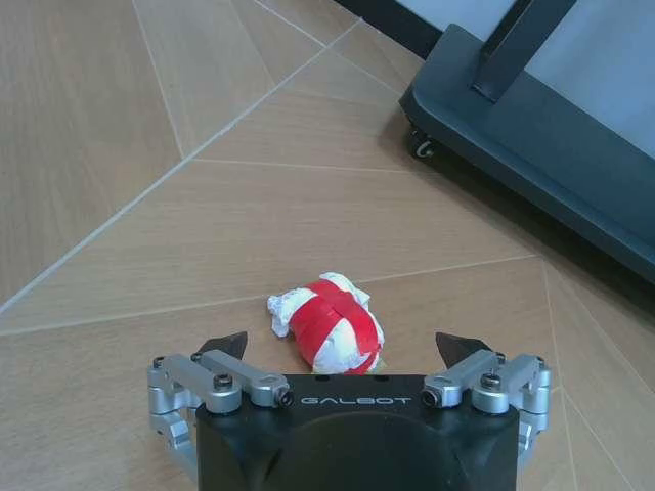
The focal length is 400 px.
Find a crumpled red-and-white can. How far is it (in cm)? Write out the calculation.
Location: (330, 323)
Opposite edges: (296, 344), (371, 312)
Apparent size = sqrt((371 - 296)**2 + (344 - 312)**2) = 82 px
True size ~ 5.2 cm
Depth = focal length * true size / apparent size = 400 * 5.2 / 82 = 25.4 cm
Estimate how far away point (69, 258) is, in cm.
23.8
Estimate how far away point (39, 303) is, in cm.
21.6
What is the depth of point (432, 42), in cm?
75.9
